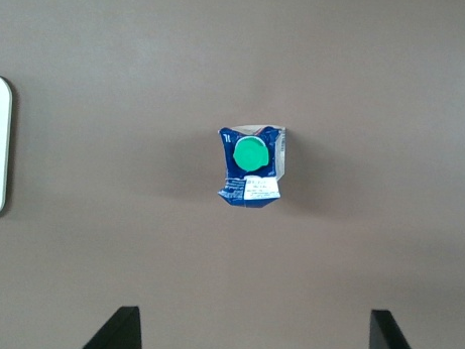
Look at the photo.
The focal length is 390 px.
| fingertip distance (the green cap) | 23.3 centimeters |
